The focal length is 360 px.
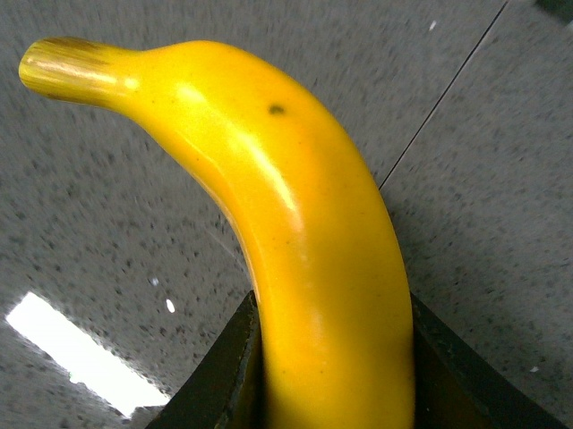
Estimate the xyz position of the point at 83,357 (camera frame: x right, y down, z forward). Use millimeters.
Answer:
(-78, 53, 135)

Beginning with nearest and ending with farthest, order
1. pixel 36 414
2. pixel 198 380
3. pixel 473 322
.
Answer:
pixel 198 380
pixel 36 414
pixel 473 322

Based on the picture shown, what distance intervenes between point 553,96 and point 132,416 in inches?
9.80

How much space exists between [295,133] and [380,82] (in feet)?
0.414

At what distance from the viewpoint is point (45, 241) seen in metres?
0.146

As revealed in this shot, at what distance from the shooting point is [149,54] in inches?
3.55

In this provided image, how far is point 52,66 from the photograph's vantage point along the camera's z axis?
9.4cm

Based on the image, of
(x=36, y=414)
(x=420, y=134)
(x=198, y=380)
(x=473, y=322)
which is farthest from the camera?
(x=420, y=134)

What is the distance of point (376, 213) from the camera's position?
0.079 meters

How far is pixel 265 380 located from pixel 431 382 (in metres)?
0.035

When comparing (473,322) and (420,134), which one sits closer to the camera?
(473,322)

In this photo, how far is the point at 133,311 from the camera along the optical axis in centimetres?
14.1

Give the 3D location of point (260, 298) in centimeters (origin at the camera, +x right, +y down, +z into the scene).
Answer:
(-0.6, 1.8, 7.9)

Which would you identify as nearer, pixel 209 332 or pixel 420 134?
pixel 209 332

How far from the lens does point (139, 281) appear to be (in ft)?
0.474

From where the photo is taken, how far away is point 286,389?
0.073m

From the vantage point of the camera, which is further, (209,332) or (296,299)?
(209,332)

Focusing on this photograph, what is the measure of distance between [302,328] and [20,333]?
4.94 inches

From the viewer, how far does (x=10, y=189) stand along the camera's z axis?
0.152 metres

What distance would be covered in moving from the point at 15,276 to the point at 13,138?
63 millimetres

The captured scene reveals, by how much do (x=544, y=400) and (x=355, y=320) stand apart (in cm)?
12.5

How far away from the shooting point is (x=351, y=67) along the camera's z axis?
0.601ft

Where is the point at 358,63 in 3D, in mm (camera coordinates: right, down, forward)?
(37, -81, 184)
